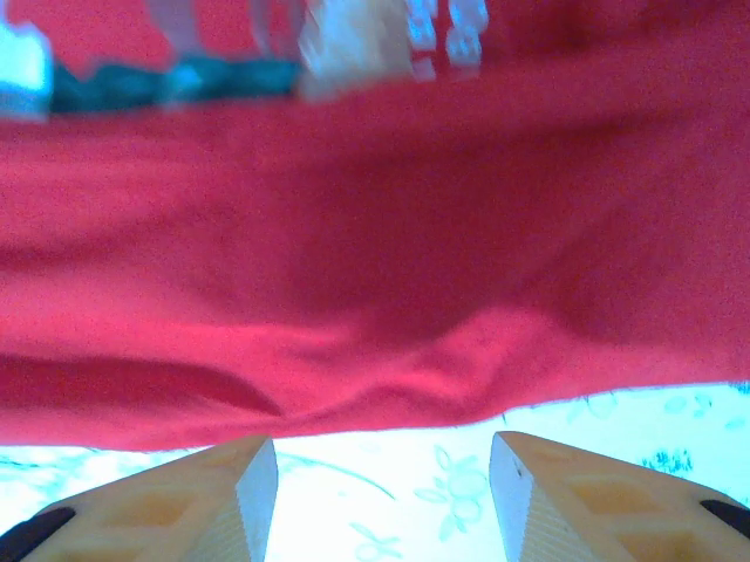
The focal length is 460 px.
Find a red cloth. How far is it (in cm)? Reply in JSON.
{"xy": [447, 252], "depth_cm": 12.5}
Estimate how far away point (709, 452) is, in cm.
14.6
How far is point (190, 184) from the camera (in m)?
0.121
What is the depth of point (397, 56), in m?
0.116
